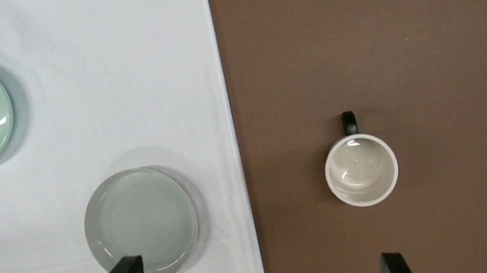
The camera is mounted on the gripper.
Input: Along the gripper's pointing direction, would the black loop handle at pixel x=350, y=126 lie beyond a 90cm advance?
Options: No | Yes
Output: No
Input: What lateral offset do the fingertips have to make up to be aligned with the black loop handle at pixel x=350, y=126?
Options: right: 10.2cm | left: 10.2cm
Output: right: 10.2cm
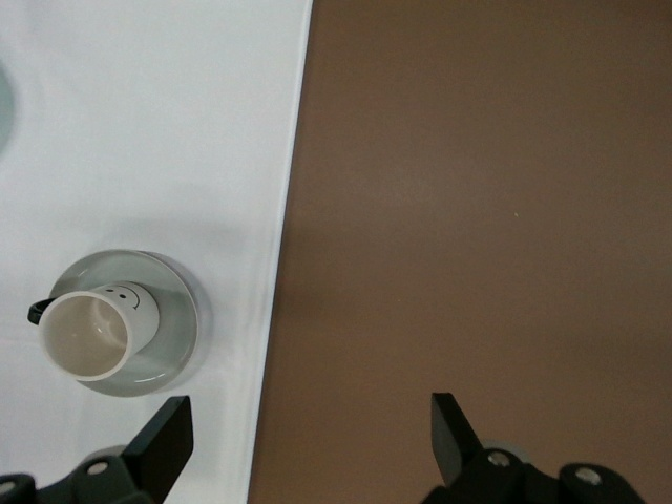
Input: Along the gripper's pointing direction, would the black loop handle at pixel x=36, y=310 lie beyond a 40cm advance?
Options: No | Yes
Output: No
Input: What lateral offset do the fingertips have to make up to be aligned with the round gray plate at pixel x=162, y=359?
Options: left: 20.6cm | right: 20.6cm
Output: left: 20.6cm
